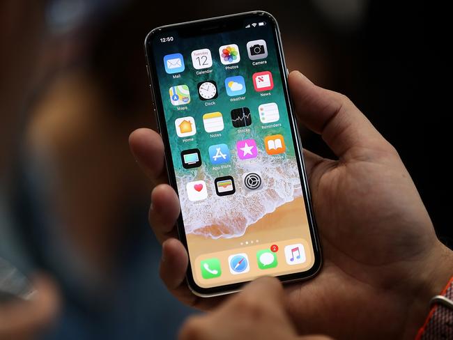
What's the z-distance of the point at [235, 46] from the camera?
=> 0.41 meters
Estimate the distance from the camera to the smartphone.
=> 0.40 meters
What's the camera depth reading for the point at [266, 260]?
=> 0.39 meters
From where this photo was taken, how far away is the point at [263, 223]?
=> 0.40 meters
